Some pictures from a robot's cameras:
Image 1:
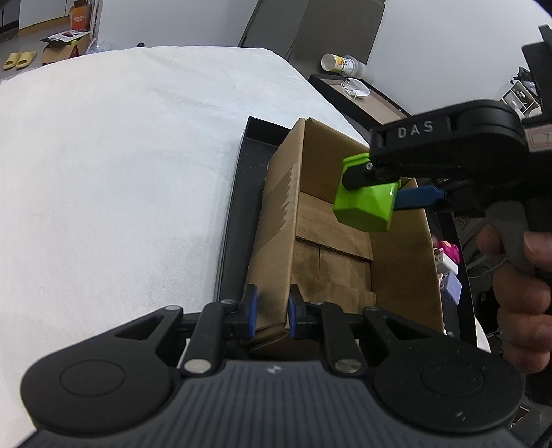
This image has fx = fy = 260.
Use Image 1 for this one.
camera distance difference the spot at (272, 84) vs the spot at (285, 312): 343mm.
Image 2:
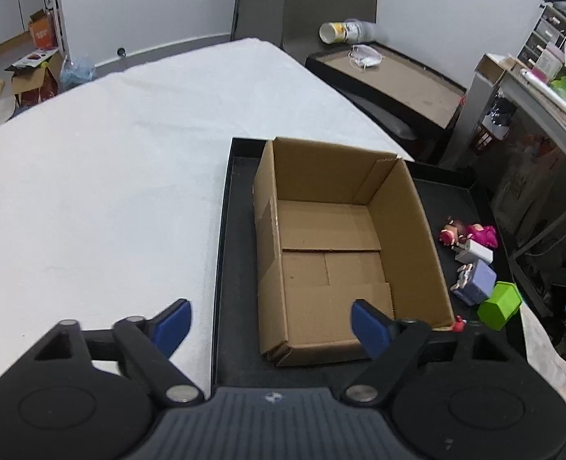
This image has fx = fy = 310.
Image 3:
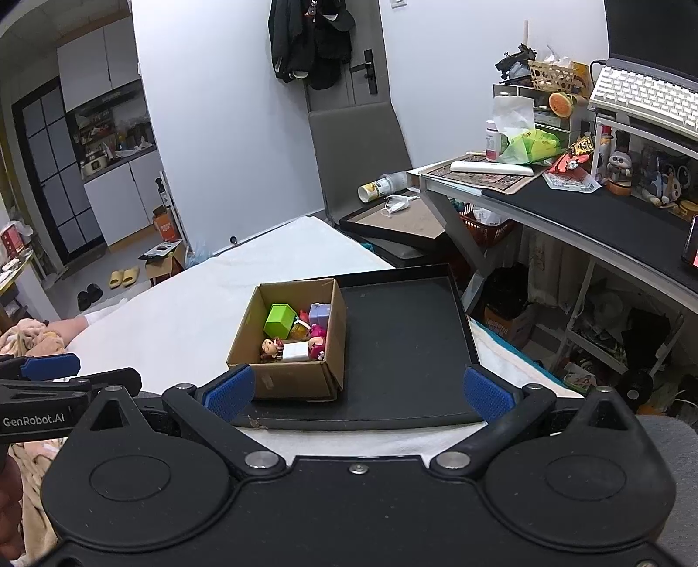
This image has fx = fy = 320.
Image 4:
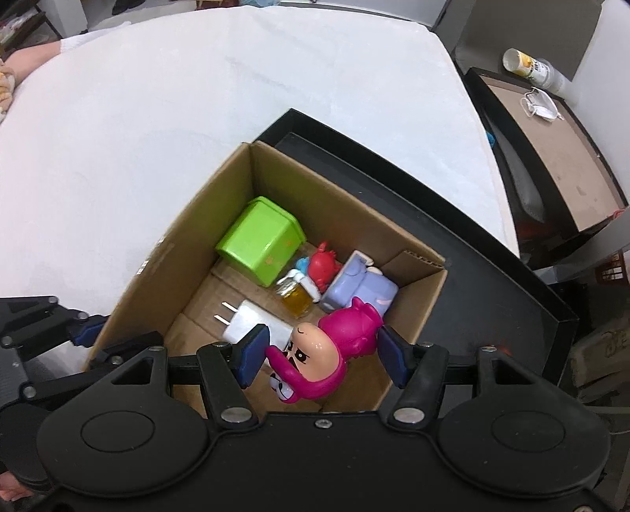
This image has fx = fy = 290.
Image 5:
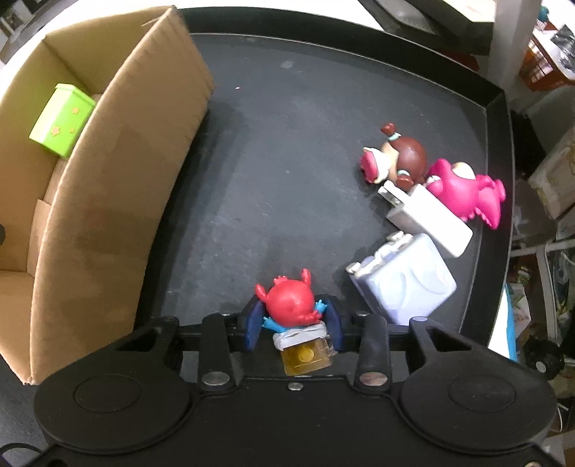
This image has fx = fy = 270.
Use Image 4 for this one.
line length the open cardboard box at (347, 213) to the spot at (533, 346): 283mm.
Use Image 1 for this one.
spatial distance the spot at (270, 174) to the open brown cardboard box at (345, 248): 115mm.
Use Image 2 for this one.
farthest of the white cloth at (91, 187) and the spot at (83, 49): The spot at (83, 49).
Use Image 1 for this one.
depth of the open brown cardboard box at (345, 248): 277mm.
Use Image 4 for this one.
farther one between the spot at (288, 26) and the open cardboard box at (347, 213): The spot at (288, 26).
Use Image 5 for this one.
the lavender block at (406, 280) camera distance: 129mm.
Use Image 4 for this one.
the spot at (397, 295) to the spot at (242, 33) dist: 456mm.
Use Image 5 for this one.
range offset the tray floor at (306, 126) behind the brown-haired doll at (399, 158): 30mm.
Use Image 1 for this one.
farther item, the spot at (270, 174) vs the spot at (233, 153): The spot at (233, 153).
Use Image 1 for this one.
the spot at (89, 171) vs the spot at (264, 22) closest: The spot at (89, 171).
